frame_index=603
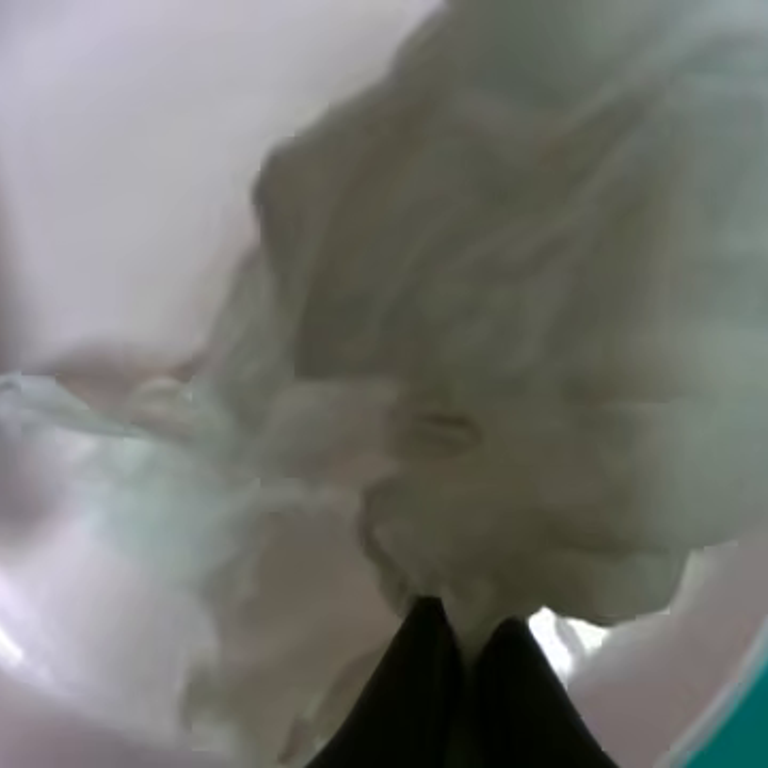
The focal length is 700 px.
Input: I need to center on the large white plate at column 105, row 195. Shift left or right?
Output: Left
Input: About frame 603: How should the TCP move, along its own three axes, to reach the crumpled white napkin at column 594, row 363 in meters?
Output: Right by 0.025 m / up by 0.018 m / forward by 0.050 m
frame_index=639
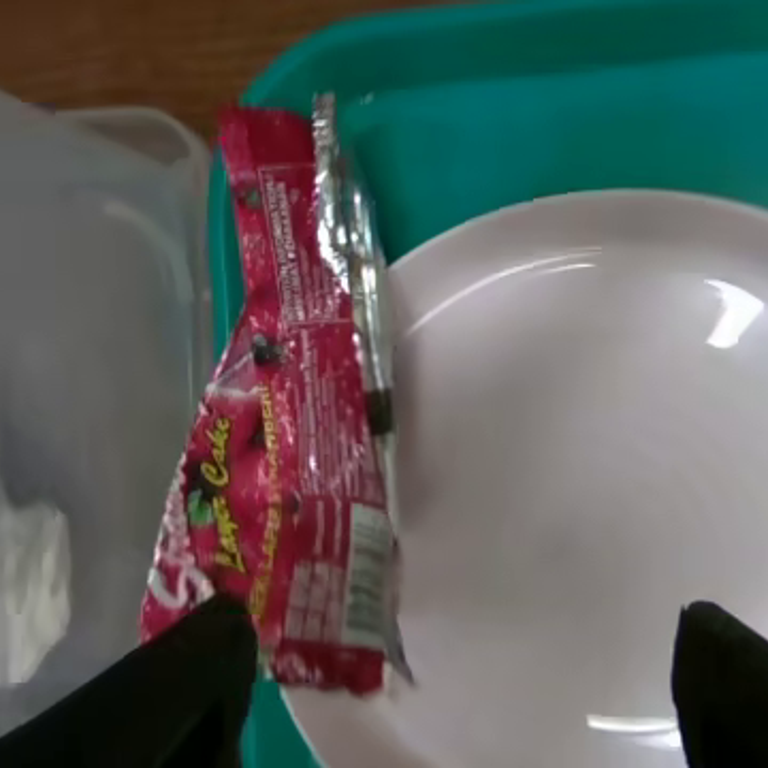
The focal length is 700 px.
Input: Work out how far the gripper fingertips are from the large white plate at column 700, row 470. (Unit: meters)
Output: 0.103 m
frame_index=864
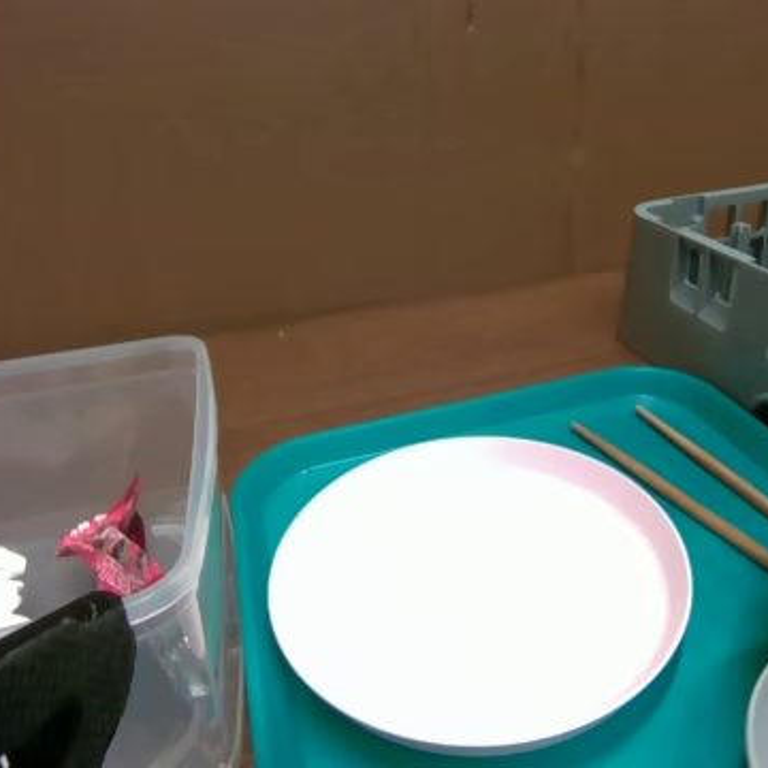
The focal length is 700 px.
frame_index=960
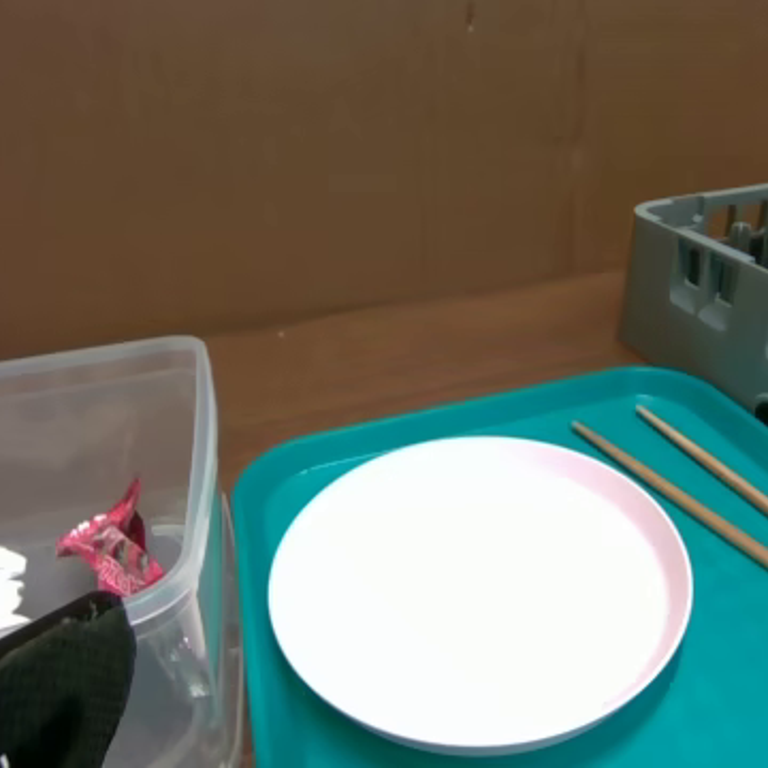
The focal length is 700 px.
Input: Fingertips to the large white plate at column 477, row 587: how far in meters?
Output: 0.228 m
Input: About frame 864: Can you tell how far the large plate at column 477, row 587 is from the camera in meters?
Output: 0.316 m
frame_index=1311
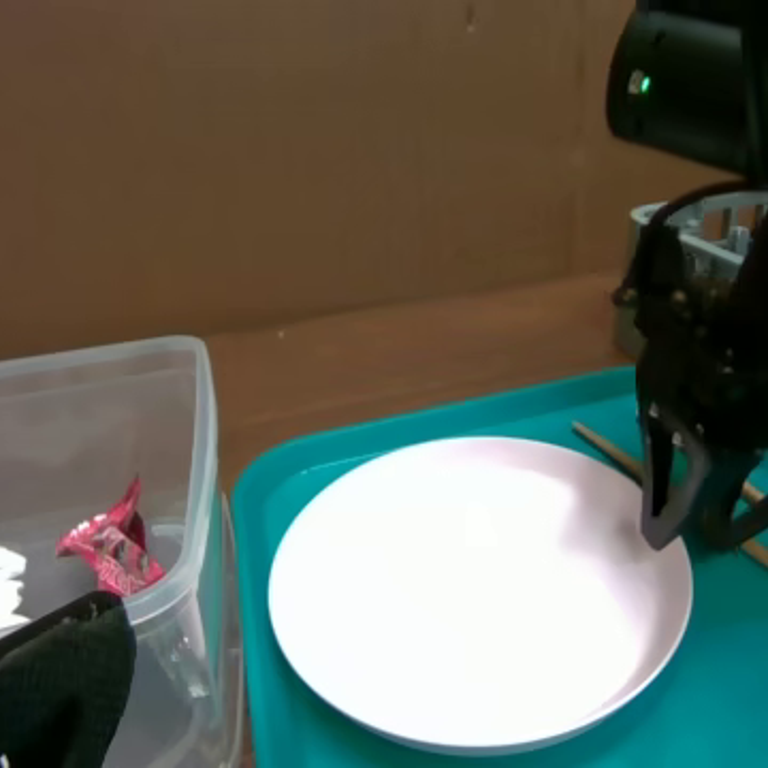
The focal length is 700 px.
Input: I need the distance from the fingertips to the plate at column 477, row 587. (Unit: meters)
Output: 0.229 m
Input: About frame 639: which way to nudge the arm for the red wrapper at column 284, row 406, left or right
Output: Left
